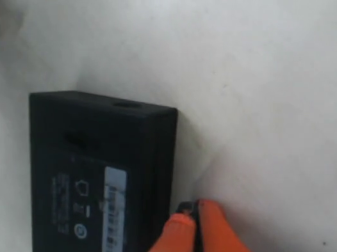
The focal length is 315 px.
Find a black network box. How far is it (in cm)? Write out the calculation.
Pixel: (92, 192)
Edge pixels: (31, 195), (171, 195)
Size in pixels = 171 - 31 = 140 px
Physical size ≈ 5.4 cm
Depth = focal length * physical size / size in pixels = 315 * 5.4 / 140 = 12.2 cm
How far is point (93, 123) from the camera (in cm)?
10.6
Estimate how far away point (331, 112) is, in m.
0.100
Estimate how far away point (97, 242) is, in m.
0.114
